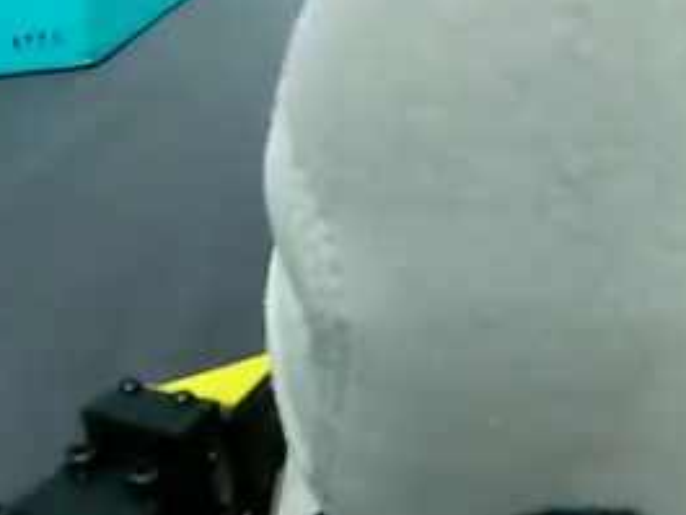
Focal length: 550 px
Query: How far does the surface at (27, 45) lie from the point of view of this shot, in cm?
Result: 31.6 cm
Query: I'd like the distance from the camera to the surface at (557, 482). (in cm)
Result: 5.1 cm
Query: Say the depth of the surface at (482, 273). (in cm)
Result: 4.5 cm
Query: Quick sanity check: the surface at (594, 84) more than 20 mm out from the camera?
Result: yes
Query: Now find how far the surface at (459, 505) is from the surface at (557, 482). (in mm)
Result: 11 mm
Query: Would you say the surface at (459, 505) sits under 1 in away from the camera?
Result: no
